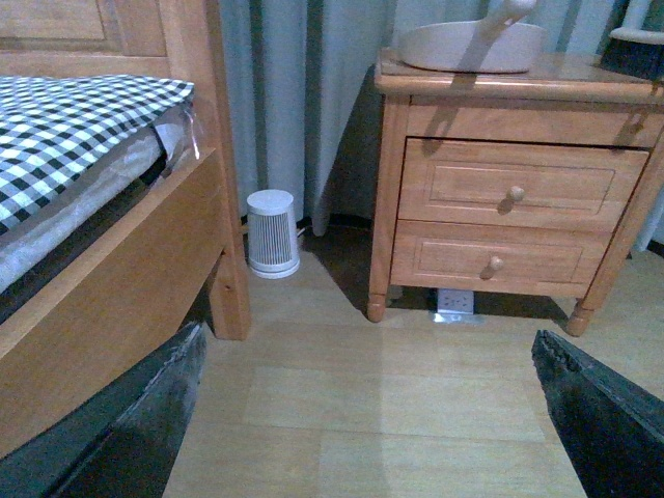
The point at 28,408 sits 25 cm from the camera.
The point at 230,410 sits 71 cm from the camera.
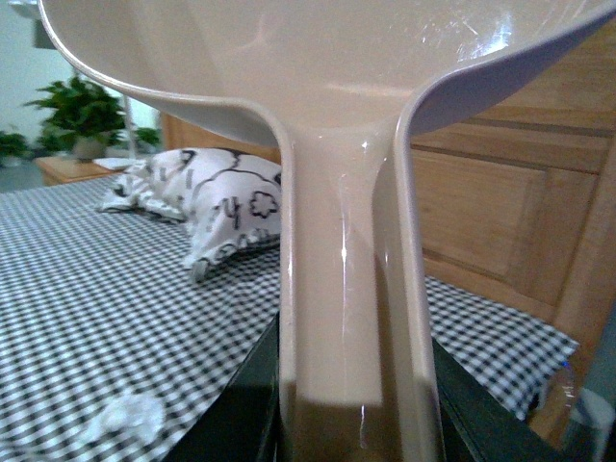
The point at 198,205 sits 79 cm from the camera.
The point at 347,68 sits 17 cm from the camera.
